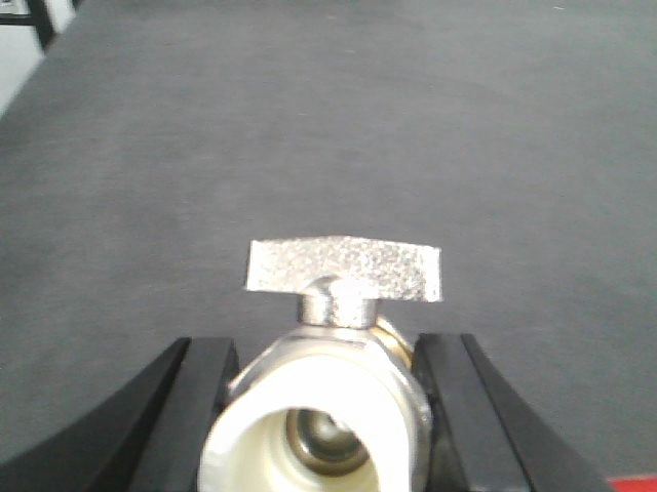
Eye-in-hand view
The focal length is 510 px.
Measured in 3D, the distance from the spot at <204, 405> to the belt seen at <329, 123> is 567 millimetres.
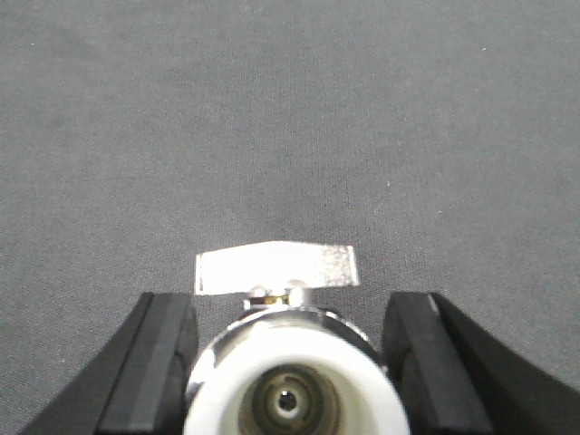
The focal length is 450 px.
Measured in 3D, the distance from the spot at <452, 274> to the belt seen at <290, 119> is 205 millimetres.
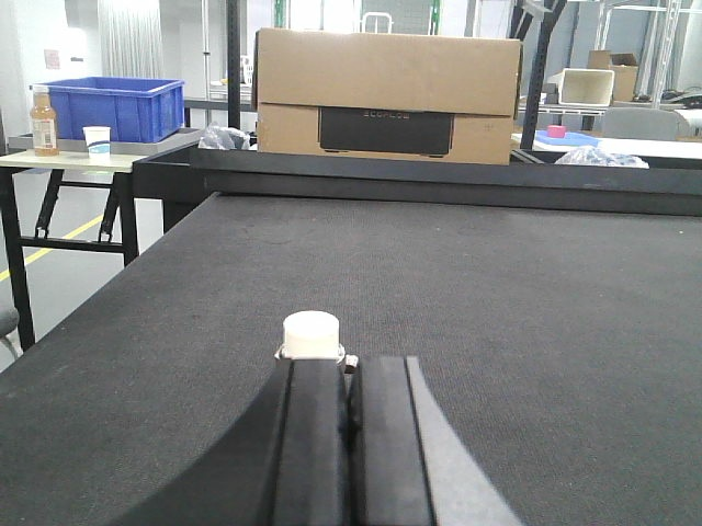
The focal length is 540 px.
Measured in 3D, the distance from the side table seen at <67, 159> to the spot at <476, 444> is 1253 millimetres.
